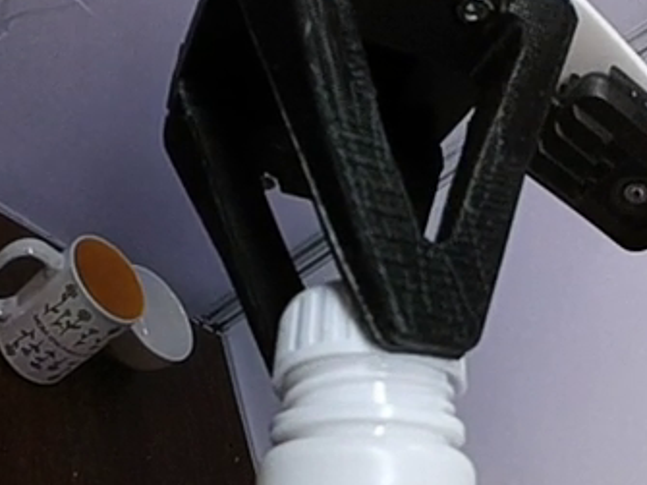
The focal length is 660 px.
[INFO] more distant: pixel x=620, y=323 or pixel x=188, y=246: pixel x=188, y=246
[INFO] lens-to-pixel x=534, y=211 distance (cm): 79
[INFO] nearer to lens (pixel x=495, y=55 / pixel x=315, y=431): pixel x=315, y=431
[INFO] depth order pixel x=429, y=194 vs pixel x=95, y=426 - farther: pixel x=95, y=426
[INFO] pixel x=95, y=426 / pixel x=620, y=323 distance (cm): 56
[INFO] pixel x=315, y=431 / pixel x=495, y=55 distance (cm): 8
